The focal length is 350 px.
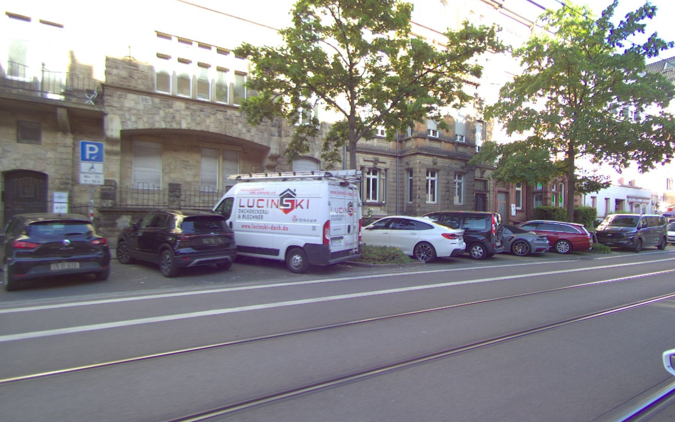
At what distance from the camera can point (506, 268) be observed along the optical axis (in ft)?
34.6

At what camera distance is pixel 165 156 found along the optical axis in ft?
50.1

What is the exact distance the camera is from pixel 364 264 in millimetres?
10545

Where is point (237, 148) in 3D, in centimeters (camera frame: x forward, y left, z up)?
(1693, 479, 287)

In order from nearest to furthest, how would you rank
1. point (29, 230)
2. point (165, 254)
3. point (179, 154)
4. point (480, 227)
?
point (29, 230), point (165, 254), point (480, 227), point (179, 154)

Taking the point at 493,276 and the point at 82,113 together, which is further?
the point at 82,113

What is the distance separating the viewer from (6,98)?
39.5ft

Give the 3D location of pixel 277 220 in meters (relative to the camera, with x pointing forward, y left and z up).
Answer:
(9.59, 1.64, -0.24)

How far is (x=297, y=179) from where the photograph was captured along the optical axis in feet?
36.4

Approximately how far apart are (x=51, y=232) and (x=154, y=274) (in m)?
2.19

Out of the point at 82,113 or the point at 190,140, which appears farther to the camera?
the point at 190,140

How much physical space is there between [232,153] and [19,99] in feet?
25.2

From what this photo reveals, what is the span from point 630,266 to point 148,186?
18.1m

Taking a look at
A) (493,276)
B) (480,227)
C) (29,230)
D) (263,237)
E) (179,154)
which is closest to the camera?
(29,230)

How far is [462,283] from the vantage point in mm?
7928

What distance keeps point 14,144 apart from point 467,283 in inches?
611

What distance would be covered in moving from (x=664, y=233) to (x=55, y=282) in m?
33.1

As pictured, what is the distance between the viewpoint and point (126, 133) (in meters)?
14.5

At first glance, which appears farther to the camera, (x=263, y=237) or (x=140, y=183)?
(x=140, y=183)

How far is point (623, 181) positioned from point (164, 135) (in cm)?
4437

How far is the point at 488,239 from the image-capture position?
13056mm

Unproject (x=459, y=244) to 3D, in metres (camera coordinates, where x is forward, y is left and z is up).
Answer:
(12.08, -4.23, -1.12)

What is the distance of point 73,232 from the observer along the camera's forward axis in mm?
7316
